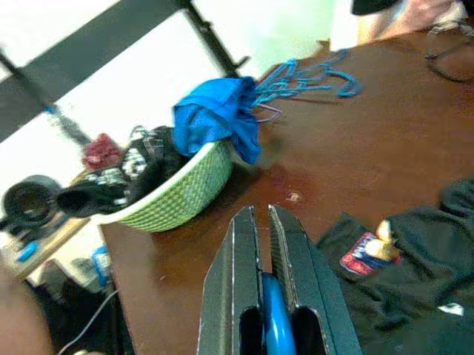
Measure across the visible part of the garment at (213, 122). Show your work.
Real span ≈ 13.2 cm
Edge pixels: (175, 124), (256, 120)
Apparent span = √((256 - 175)² + (124 - 120)²) = 81 px
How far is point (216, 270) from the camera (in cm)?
7.9
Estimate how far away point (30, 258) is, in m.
0.940
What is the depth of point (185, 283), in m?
0.382
